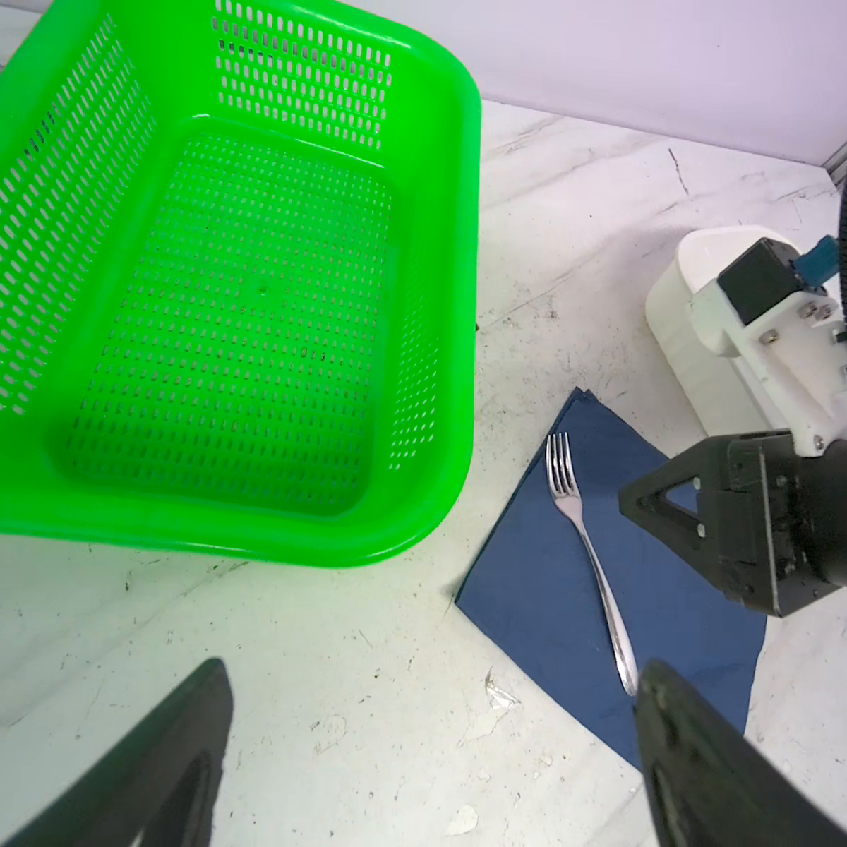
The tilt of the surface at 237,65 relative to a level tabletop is 89°.
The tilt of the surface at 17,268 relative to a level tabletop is 81°.
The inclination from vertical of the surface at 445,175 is 14°.
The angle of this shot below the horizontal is 62°.
